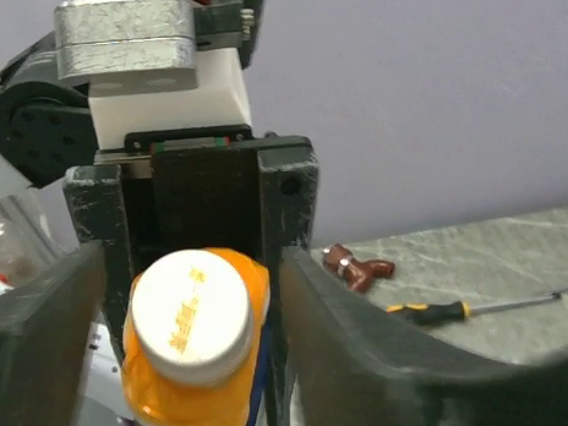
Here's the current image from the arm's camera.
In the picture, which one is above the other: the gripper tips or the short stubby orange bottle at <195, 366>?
the gripper tips
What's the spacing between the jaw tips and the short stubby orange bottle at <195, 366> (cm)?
3.2 centimetres
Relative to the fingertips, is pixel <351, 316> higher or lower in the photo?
lower
